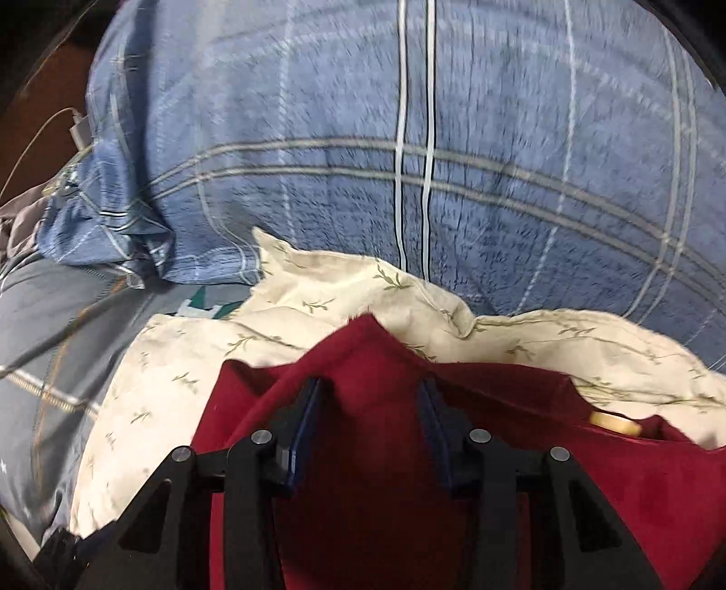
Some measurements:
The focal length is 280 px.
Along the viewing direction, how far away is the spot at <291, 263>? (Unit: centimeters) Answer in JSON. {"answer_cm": 18.0}
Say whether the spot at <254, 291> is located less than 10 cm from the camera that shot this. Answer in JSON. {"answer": false}
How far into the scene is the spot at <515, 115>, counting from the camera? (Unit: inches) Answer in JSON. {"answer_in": 3.6}
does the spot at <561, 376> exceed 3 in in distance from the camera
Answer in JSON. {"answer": true}
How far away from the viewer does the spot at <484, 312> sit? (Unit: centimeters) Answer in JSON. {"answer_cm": 16.4}
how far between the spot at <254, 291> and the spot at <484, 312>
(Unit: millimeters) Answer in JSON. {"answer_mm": 170}
